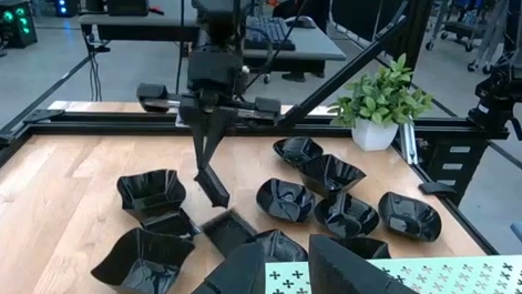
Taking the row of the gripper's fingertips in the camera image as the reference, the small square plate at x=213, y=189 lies above it.
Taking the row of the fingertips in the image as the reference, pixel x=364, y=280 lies below it.
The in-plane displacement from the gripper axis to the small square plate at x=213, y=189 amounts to 5.6cm to the left and 10.5cm down.
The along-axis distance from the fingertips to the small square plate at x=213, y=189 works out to 32.9cm.
